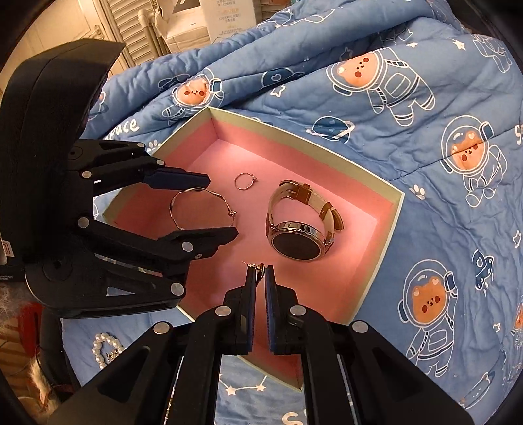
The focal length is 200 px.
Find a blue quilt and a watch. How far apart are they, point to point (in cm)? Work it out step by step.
Blue quilt: at (389, 84), depth: about 12.7 cm
Watch: at (295, 239), depth: about 13.3 cm
Gap in the image plane: about 17.1 cm
Depth gap = 13.3 - 12.7 = 0.6 cm
Straight-line distance = sqrt(gap in the image plane^2 + depth gap^2) = sqrt(17.1^2 + 0.6^2) = 17.1 cm
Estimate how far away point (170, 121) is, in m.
0.225
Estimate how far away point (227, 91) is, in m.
0.201
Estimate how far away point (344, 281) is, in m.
0.146
